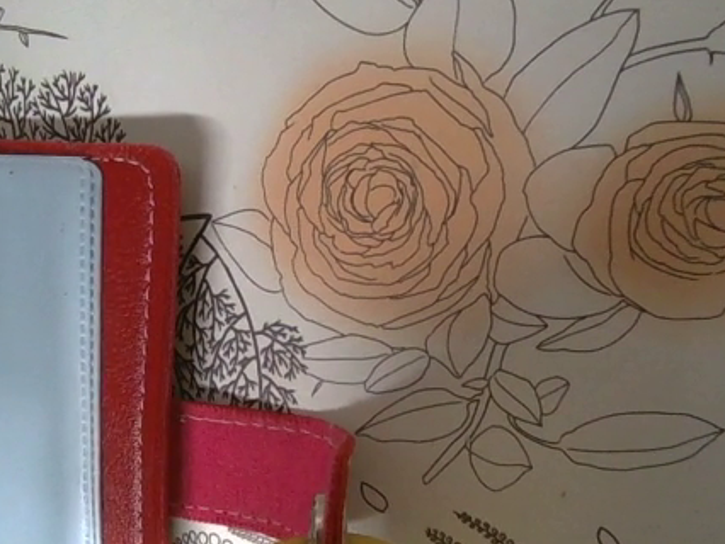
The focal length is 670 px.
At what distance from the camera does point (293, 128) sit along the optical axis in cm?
10.3

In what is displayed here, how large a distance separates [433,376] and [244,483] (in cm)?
3.6

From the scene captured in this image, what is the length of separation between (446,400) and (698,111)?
51mm

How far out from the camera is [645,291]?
92 mm

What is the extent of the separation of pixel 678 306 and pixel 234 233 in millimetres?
65

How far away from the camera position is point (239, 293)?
107mm

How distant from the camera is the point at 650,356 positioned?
9.2cm

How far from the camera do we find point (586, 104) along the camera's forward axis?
0.092 m

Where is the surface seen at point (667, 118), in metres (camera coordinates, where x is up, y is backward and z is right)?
(0.020, -0.090, 0.039)

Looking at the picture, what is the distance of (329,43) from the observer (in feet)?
0.330

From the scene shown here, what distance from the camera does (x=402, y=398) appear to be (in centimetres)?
10.1

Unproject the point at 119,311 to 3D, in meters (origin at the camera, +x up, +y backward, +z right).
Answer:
(-0.006, -0.099, -0.037)

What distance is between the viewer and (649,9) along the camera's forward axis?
90 mm

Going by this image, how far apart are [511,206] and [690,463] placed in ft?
0.140

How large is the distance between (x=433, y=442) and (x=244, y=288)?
38mm

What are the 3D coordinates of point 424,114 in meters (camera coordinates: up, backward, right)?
(0.022, -0.098, 0.009)

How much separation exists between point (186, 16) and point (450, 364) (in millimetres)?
68

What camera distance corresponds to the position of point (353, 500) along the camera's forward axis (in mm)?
104
